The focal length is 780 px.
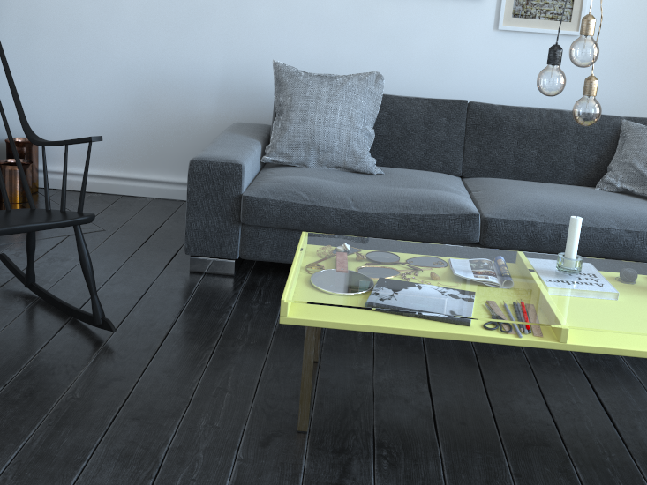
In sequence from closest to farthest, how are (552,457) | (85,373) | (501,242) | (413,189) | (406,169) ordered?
(552,457)
(85,373)
(501,242)
(413,189)
(406,169)

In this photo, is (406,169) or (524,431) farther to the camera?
(406,169)

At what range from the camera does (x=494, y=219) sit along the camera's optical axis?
3042mm

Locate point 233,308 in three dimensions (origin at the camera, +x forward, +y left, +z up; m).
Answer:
(2.92, 0.33, -0.24)

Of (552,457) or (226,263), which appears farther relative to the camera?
(226,263)

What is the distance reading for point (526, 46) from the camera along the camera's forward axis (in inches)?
156

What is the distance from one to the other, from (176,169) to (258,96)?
612 millimetres

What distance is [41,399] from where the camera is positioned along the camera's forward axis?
218 cm

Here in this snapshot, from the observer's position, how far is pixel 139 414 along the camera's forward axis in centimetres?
214

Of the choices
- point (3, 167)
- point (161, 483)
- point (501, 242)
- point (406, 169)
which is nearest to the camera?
point (161, 483)

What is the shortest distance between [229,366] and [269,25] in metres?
2.18

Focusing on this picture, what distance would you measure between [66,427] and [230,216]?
1.25 meters

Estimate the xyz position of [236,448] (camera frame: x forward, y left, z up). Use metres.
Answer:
(2.03, 0.22, -0.52)

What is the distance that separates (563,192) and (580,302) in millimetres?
7894

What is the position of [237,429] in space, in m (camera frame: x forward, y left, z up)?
(2.11, 0.23, -0.49)

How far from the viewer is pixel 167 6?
4.02 metres

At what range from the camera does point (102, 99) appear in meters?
4.19

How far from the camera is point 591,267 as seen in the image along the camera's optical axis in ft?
36.6

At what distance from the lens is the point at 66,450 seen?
1963mm

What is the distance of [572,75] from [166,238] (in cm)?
224

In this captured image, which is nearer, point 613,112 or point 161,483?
point 161,483

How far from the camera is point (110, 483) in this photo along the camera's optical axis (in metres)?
1.85

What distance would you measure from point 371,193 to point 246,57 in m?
1.31
